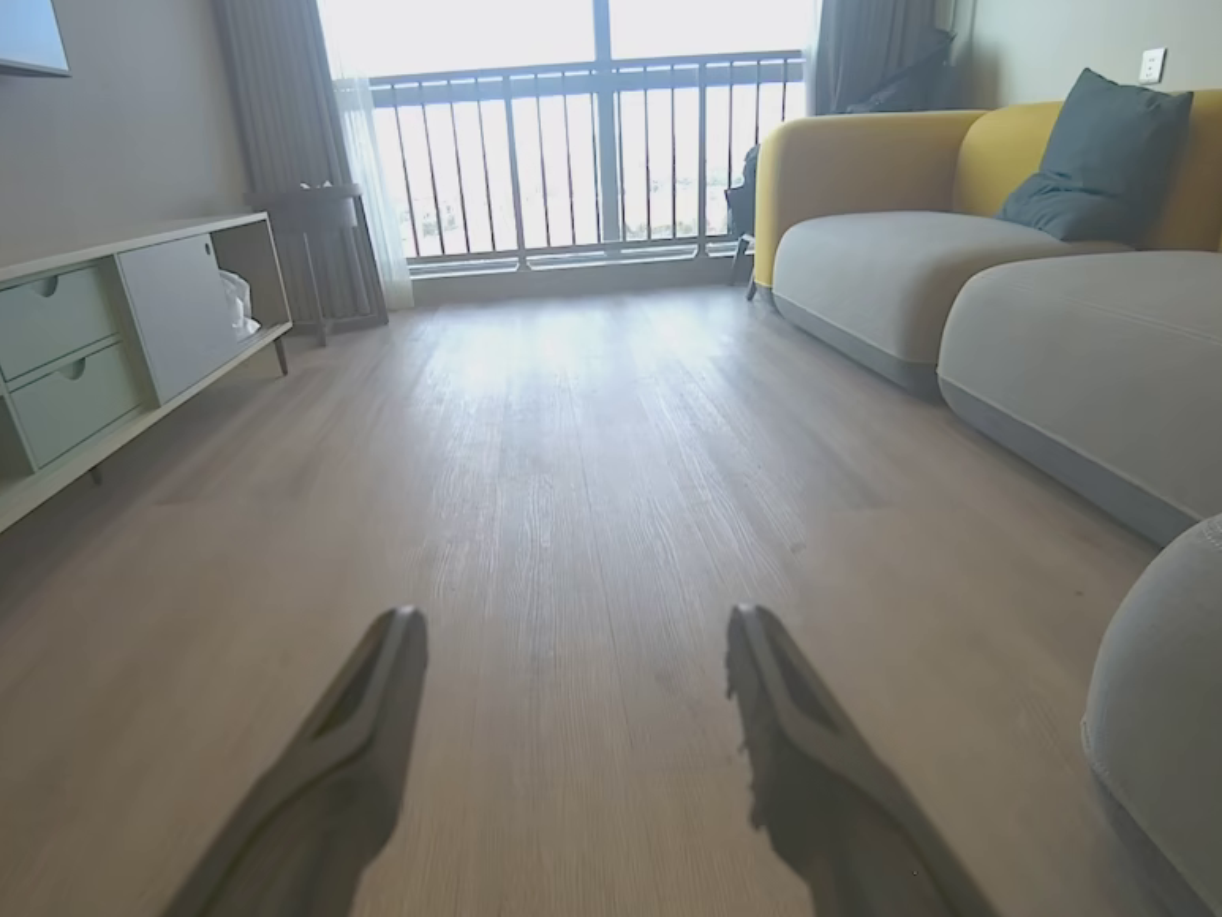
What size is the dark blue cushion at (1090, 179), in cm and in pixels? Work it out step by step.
Physical size ≈ 35.7 cm
Opposite edges: (1070, 240), (1122, 86)
Size in the image = √((1122 - 1070)² + (240 - 86)²) = 163 px
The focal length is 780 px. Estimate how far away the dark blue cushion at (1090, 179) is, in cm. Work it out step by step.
Depth = focal length × physical size / size in the image = 780 × 35.7 / 163 = 170.8 cm
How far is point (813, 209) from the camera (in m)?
2.551
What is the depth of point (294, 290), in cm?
295.5
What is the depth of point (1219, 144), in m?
1.472
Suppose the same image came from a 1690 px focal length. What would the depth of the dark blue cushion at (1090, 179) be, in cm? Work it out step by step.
Depth = focal length × physical size / size in the image = 1690 × 35.7 / 163 = 370.1 cm
